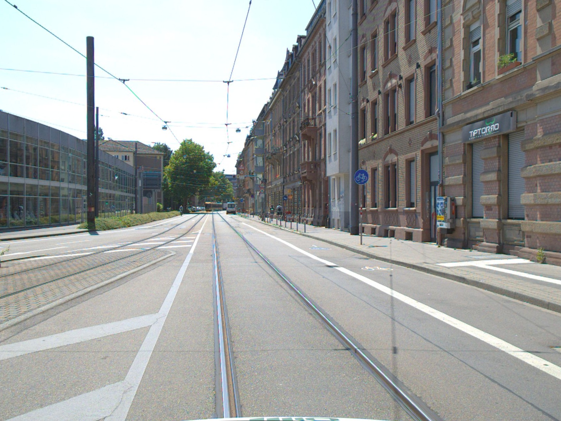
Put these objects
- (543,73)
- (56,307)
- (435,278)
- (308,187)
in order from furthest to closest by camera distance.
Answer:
(308,187), (543,73), (435,278), (56,307)

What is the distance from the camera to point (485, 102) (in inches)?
677

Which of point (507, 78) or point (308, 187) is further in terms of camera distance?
point (308, 187)

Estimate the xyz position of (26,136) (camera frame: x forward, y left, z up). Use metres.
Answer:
(38.01, 17.27, 4.78)

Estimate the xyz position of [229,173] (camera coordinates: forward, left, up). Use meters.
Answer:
(65.24, 5.86, 4.03)

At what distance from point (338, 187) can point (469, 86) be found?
19.7m

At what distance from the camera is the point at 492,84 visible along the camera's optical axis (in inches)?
666

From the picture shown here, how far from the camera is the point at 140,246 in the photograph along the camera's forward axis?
21344 mm

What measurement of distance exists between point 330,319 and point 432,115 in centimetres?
1512

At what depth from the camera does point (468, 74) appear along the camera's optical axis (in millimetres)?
18798

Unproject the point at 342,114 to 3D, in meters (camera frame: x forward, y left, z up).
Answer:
(34.51, -3.78, 5.57)

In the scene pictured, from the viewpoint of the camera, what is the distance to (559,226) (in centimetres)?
1348

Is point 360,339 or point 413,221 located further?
point 413,221

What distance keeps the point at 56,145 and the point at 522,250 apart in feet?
122

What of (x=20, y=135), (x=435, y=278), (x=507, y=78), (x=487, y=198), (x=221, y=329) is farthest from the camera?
(x=20, y=135)

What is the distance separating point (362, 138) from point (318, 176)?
12978mm

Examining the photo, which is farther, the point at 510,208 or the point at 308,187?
the point at 308,187

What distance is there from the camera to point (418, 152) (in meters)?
22.9

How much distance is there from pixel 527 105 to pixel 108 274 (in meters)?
11.4

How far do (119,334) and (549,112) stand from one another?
11.6 m

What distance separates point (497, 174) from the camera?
16.6 m

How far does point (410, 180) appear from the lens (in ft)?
80.1

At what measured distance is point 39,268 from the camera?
46.1ft
